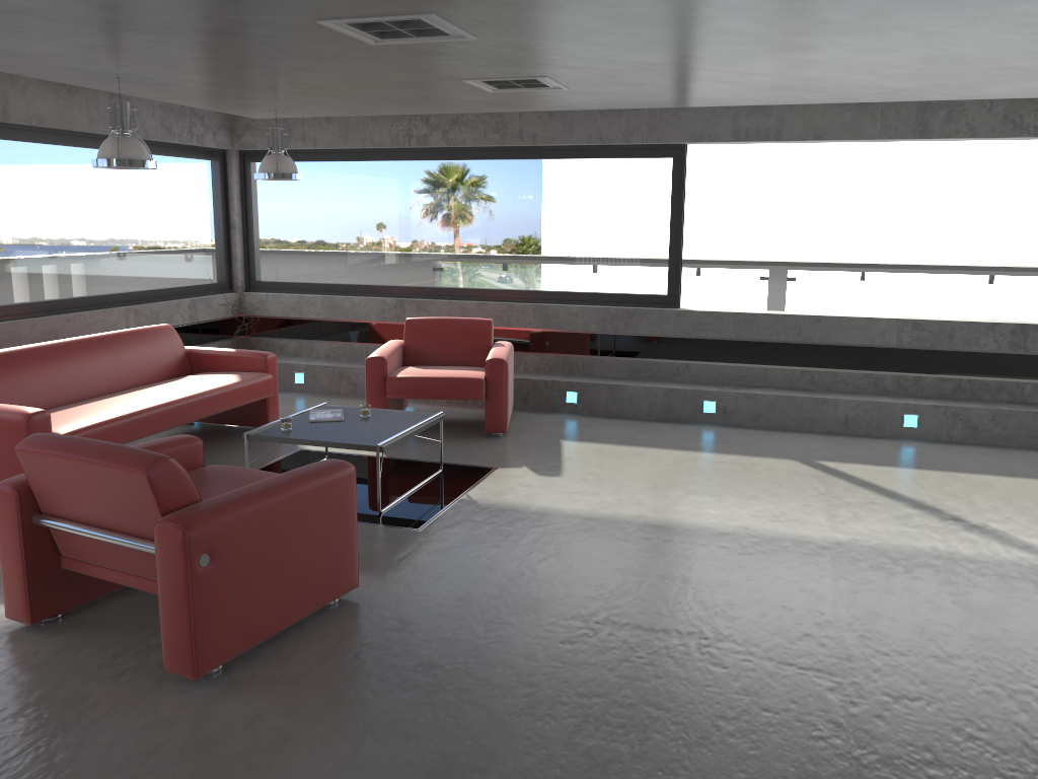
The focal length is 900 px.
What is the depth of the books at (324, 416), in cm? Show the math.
Edge pixels: (309, 416), (343, 414)
Actual span ≈ 24.0 cm
Apparent span = sqrt((343 - 309)^2 + (416 - 414)^2) = 34 px
Distance = focal length * actual span / apparent span = 900 * 24.0 / 34 = 635.3 cm
